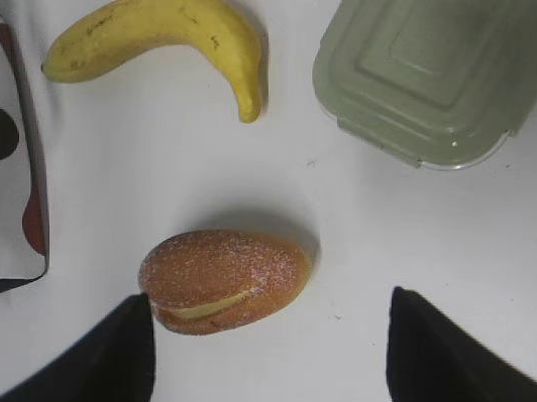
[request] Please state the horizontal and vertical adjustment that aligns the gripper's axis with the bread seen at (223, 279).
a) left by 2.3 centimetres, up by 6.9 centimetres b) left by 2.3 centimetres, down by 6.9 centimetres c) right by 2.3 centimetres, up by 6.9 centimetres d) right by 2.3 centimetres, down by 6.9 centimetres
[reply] b
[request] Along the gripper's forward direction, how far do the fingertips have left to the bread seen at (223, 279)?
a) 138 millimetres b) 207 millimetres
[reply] a
